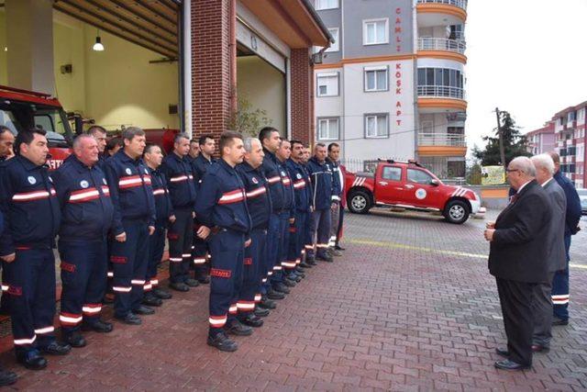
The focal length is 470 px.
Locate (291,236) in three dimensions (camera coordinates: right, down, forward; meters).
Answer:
(-0.03, 0.59, 6.94)

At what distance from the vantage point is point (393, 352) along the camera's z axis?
178 inches

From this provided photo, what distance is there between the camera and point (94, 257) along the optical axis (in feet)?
14.6

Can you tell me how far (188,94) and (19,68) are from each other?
520cm

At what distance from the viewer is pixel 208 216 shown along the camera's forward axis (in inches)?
178

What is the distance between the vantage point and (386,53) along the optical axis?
1191 inches

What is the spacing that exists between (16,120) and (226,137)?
6.25 m

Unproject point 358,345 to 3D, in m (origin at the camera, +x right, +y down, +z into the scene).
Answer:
(0.64, 1.47, 4.64)

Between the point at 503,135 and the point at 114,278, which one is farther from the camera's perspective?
the point at 503,135

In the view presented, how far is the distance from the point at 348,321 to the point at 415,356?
105 centimetres

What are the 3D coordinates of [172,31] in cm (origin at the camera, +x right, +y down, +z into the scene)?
(-364, -495, 1421)

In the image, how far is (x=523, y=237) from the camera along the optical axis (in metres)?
4.03

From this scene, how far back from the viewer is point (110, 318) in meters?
5.19

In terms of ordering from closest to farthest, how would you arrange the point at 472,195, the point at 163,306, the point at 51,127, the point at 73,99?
1. the point at 163,306
2. the point at 51,127
3. the point at 472,195
4. the point at 73,99

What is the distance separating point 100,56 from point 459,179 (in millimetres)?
17871

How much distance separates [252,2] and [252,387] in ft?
34.8

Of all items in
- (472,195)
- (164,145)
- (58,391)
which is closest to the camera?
(58,391)

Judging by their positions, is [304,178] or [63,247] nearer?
[63,247]

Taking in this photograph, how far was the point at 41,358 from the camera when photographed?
397cm

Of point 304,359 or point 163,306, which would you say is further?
point 163,306

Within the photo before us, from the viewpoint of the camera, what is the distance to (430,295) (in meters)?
6.60

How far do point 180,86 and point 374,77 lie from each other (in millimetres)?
22224

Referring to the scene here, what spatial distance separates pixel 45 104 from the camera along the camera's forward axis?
9297 millimetres
